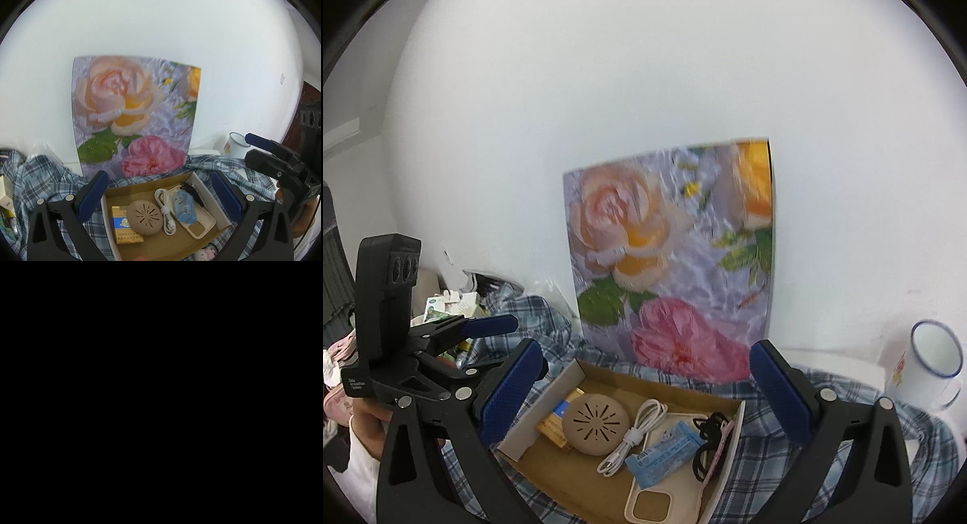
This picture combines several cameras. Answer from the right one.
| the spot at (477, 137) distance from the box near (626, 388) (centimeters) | 61.1 |
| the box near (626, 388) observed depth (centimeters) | 30.7 |
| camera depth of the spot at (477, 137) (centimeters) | 42.5 |
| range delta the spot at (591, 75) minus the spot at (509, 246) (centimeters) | -24.3 |
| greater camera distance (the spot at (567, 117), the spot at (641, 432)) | spot at (567, 117) |
